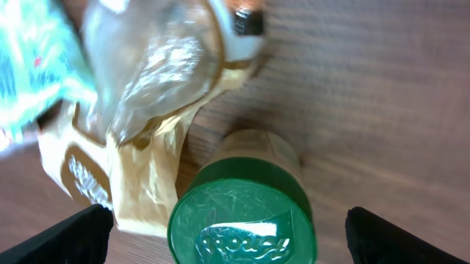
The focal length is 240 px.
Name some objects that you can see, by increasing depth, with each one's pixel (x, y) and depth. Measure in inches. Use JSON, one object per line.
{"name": "bottle with green cap", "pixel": [249, 204], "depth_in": 3.7}
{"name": "beige plastic bag", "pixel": [135, 178], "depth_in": 5.6}
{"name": "light blue plastic bag", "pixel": [42, 63], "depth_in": 6.4}

